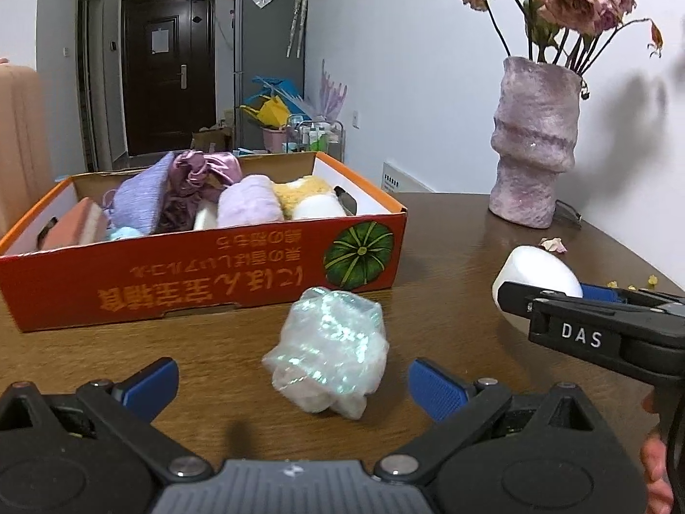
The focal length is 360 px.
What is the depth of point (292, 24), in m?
2.33
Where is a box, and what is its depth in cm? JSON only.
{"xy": [257, 265], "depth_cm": 25.4}
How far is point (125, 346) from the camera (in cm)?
22.9
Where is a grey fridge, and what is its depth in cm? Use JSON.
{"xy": [260, 28], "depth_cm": 231.4}
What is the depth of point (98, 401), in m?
0.08
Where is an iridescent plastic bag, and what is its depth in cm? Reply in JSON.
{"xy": [327, 361], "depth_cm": 16.1}
